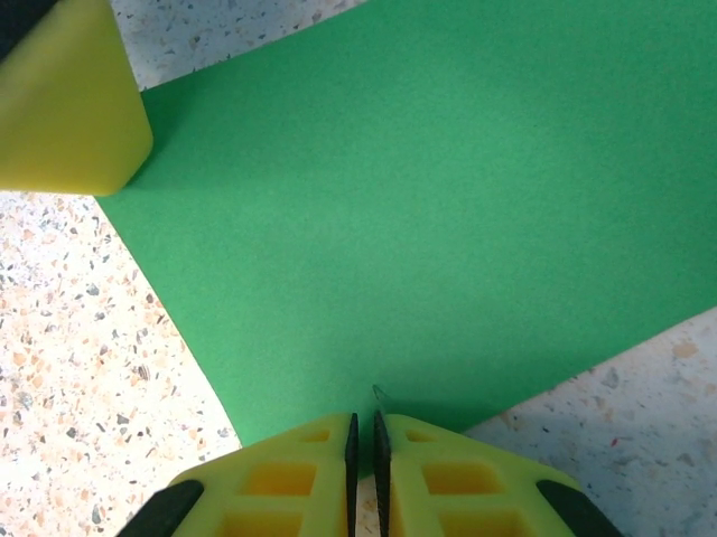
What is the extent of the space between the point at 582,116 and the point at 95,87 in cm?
9.2

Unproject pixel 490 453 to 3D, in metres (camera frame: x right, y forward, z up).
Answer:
(0.021, 0.071, -0.029)

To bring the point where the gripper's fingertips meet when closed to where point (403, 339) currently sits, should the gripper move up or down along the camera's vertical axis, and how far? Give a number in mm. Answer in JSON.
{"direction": "up", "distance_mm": 20}

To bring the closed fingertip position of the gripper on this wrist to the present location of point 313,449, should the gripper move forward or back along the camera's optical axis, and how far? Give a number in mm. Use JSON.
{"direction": "back", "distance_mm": 20}

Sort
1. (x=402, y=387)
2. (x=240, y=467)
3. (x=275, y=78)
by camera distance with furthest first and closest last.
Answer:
(x=275, y=78)
(x=402, y=387)
(x=240, y=467)

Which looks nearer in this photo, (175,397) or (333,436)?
(333,436)

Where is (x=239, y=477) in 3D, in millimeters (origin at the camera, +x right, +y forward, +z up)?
(-18, 66, -31)

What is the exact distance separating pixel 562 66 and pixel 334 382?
86 mm

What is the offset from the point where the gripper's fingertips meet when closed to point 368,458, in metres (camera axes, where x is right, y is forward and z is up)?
(0.000, 0.003, -0.006)

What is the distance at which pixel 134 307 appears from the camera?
12.0 centimetres

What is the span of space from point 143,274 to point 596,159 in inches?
4.55

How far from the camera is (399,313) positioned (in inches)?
3.84

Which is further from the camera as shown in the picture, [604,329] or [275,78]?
[275,78]

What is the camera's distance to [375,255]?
0.331 feet

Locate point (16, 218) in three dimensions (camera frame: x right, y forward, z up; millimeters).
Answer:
(-110, 139, 17)

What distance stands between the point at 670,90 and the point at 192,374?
0.12 m

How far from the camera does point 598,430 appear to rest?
0.274ft

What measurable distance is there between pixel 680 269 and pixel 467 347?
43mm

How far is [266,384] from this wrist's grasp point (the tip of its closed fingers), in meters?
0.03

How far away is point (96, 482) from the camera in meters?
0.12

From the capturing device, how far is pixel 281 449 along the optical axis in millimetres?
73

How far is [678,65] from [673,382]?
63 millimetres

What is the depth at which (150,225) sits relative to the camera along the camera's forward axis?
0.12m

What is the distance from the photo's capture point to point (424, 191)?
3.93 inches

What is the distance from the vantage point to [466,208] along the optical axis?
9.7 centimetres

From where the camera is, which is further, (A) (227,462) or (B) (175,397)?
(B) (175,397)

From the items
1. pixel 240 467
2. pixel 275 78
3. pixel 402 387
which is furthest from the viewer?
pixel 275 78
